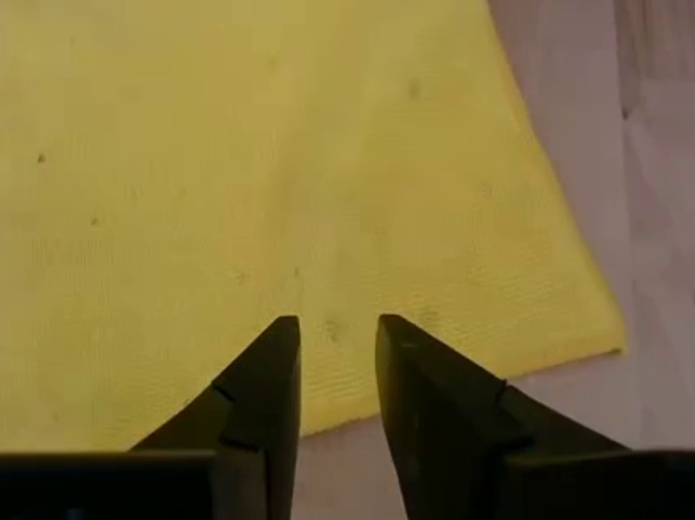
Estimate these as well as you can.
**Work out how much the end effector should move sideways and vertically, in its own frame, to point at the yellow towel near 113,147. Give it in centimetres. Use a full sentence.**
The gripper should go 7.6 cm to the left and 2.1 cm up.

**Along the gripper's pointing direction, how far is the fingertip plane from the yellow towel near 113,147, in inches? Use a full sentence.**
The forward offset of the yellow towel near 113,147 from the gripper's fingertips along the gripper's axis is 4.5 in.

